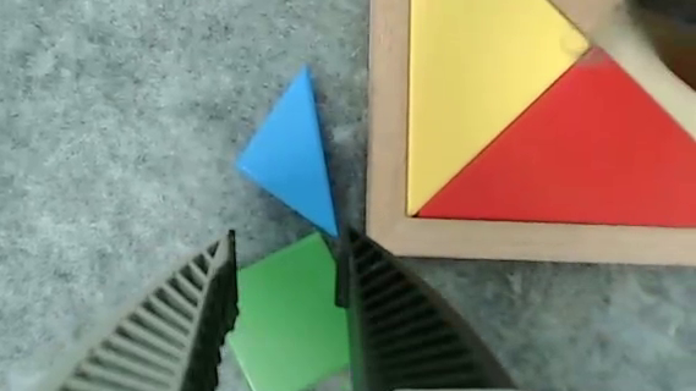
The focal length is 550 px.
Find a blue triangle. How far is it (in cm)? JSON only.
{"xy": [289, 153], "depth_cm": 15.2}
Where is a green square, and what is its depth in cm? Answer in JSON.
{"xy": [286, 318], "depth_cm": 15.0}
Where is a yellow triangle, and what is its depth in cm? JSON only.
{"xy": [464, 48], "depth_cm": 15.4}
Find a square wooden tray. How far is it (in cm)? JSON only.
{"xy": [387, 62], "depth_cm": 15.5}
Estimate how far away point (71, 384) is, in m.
0.08
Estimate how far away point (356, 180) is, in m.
0.16
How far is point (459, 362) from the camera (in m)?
0.09
